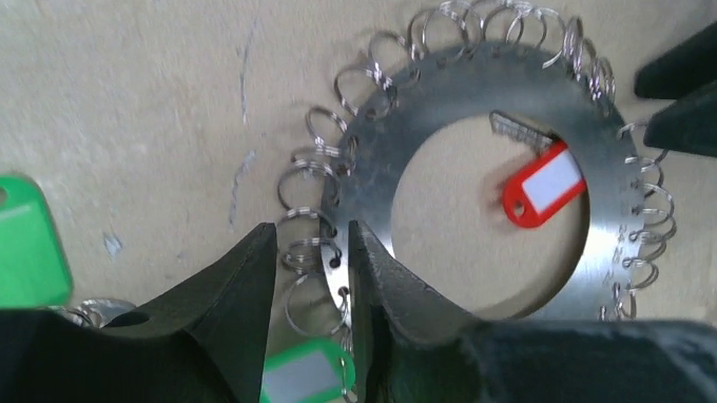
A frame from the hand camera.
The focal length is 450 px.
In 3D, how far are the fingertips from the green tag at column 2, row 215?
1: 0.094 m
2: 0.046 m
1
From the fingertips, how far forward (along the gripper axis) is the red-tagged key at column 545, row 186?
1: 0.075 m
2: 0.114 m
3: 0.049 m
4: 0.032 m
4
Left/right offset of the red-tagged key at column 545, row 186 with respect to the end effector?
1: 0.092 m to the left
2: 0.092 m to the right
2
